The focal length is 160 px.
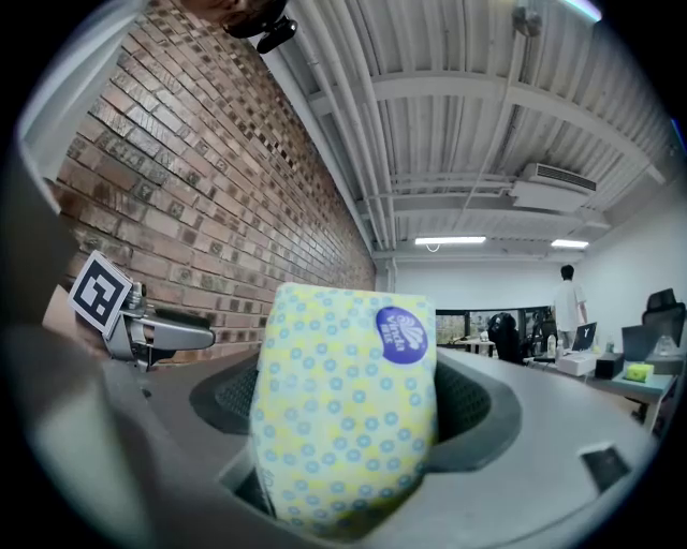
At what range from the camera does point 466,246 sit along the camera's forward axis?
281.4cm

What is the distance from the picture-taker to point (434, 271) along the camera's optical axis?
3402mm

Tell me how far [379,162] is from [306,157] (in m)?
0.815

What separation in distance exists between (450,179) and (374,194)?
107.4cm

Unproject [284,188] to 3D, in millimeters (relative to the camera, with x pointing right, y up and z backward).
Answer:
(-344, 468, -822)

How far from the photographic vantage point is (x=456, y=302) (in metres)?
3.072

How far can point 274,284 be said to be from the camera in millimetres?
770

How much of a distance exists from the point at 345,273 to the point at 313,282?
677 millimetres

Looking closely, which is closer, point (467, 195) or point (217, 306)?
point (217, 306)

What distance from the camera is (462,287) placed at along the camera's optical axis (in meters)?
3.088

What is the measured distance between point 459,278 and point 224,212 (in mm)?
3997

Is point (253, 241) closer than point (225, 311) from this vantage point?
No

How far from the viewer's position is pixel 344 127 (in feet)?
3.375

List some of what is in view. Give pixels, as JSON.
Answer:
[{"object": "upright pack", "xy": [347, 403]}]

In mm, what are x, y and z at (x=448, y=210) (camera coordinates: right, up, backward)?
(1435, 850, -1976)

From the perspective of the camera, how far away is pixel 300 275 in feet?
3.226

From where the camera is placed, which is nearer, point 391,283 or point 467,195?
point 467,195

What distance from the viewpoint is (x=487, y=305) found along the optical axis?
2778mm
